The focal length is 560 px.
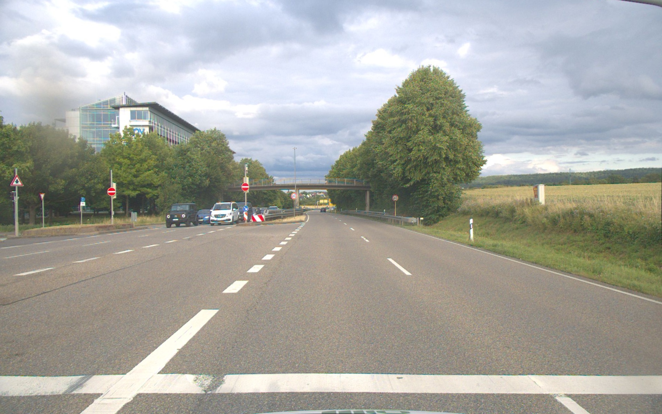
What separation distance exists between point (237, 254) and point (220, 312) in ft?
31.9

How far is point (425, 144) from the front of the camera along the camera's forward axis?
46.2 metres

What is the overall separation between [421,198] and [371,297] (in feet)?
130

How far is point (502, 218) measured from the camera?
33.5 metres

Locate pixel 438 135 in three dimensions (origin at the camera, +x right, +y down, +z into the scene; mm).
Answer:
(8290, -5283, 45374)

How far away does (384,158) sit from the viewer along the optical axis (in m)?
49.8

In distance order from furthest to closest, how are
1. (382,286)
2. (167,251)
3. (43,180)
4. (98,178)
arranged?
(98,178), (43,180), (167,251), (382,286)

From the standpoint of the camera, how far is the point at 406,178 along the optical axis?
159ft

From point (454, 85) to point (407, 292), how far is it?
4424 centimetres

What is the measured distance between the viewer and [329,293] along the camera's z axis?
963 cm

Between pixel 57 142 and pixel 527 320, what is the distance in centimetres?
5712

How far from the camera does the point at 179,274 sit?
490 inches

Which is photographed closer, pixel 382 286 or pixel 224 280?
pixel 382 286

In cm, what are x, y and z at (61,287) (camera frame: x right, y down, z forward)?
(-521, 151, 1054)

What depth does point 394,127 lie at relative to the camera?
4801 cm

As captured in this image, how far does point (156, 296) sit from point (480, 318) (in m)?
5.35

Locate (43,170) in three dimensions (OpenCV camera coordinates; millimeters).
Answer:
(-28334, -3072, 53798)

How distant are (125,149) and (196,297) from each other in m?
72.7

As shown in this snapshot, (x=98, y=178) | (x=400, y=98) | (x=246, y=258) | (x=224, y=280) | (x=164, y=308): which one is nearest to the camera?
(x=164, y=308)

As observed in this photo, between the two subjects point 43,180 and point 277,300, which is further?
point 43,180

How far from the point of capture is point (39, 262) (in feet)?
53.3

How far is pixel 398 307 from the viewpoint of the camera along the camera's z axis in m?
8.53
